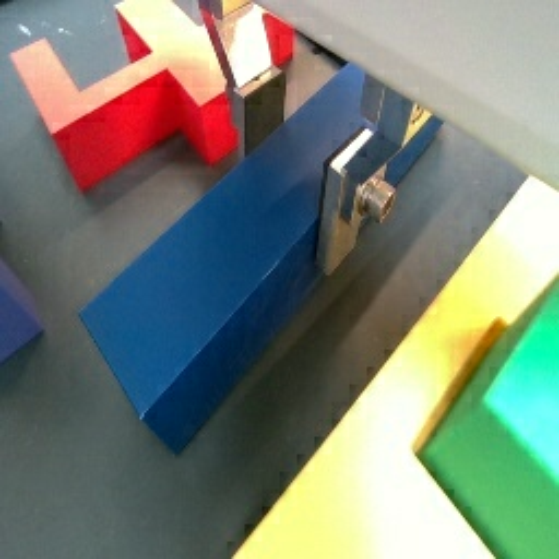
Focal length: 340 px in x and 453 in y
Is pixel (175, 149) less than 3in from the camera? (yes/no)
No.

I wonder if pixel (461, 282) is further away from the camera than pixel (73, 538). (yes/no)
No.

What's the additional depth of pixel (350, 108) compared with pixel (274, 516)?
3.6in.

